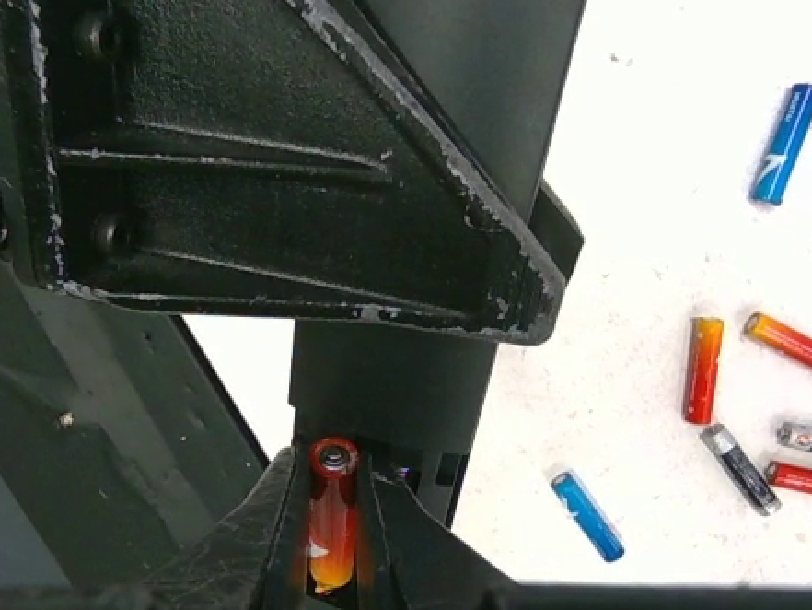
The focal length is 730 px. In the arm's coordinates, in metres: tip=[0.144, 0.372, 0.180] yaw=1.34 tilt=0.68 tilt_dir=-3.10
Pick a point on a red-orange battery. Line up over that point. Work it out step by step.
Red-orange battery: pixel (761, 328)
Going straight down, the gripper lands at: (331, 464)
Offset right in the image ≈ 0.134 m
Offset up in the image ≈ 0.009 m
Image right, in the arm's axes = (cos(yaw), sin(yaw)) = (cos(1.34), sin(1.34)) = (0.229, 0.973)
Image up, in the arm's axes = (-sin(yaw), cos(yaw)) = (-0.973, 0.229)
Move = offset right · image right + offset up · image up = 0.134 · (0.229, 0.973) + 0.009 · (-0.973, 0.229) = (0.022, 0.132) m
New position = tip + move = (0.144, 0.372) + (0.022, 0.132) = (0.166, 0.504) m
Distance to move = √(0.022² + 0.132²) = 0.134 m
Lined up already (within 0.02 m)? 0.134 ≥ 0.02, so no
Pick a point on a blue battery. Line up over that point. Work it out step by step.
Blue battery: pixel (798, 113)
Going straight down, the gripper lands at: (331, 464)
Offset right in the image ≈ 0.136 m
Offset up in the image ≈ 0.089 m
Image right, in the arm's axes = (cos(yaw), sin(yaw)) = (cos(1.34), sin(1.34)) = (0.229, 0.973)
Image up, in the arm's axes = (-sin(yaw), cos(yaw)) = (-0.973, 0.229)
Move = offset right · image right + offset up · image up = 0.136 · (0.229, 0.973) + 0.089 · (-0.973, 0.229) = (-0.055, 0.153) m
New position = tip + move = (0.144, 0.372) + (-0.055, 0.153) = (0.089, 0.525) m
Distance to move = √((-0.055)² + 0.153²) = 0.163 m
Lined up already (within 0.02 m)? 0.163 ≥ 0.02, so no
